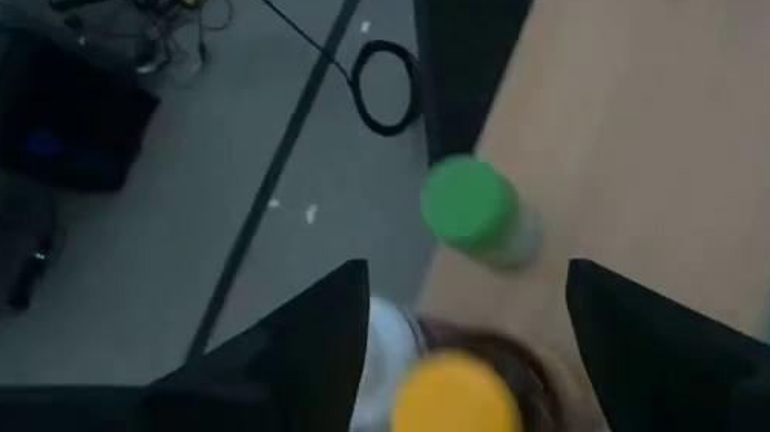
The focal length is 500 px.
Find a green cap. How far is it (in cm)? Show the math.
Location: (470, 202)
Edges: (427, 183), (509, 224)
Size in pixels = √((509 − 427)² + (224 − 183)²) = 92 px
Actual size ≈ 5.1 cm
Distance = focal length × actual size ÷ size in pixels = 500 × 5.1 ÷ 92 = 27.7 cm
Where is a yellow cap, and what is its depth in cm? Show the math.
Location: (456, 409)
Edges: (394, 409), (517, 409)
Size in pixels = 517 − 394 = 123 px
Actual size ≈ 4.8 cm
Distance = focal length × actual size ÷ size in pixels = 500 × 4.8 ÷ 123 = 19.5 cm
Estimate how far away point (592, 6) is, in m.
0.370
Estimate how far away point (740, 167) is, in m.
0.297
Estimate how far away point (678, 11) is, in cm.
34.3
